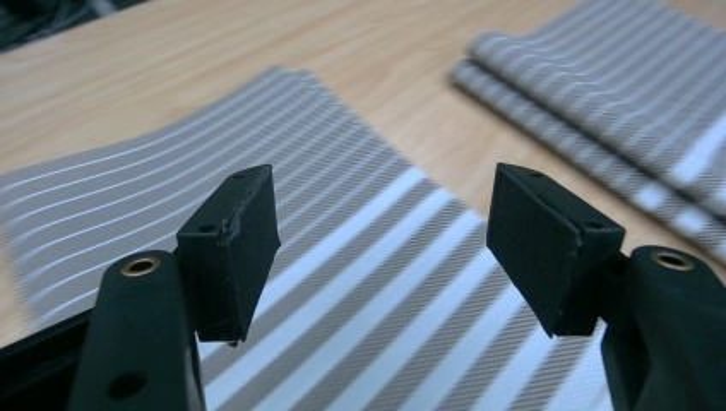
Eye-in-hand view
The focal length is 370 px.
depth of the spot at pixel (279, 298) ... 8 in
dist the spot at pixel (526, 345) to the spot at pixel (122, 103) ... 13 in
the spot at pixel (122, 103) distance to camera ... 12 in
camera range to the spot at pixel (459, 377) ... 7 in
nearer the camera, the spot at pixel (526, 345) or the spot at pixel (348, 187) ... the spot at pixel (526, 345)
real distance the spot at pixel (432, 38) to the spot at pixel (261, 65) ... 6 in
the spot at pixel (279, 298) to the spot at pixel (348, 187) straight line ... 3 in
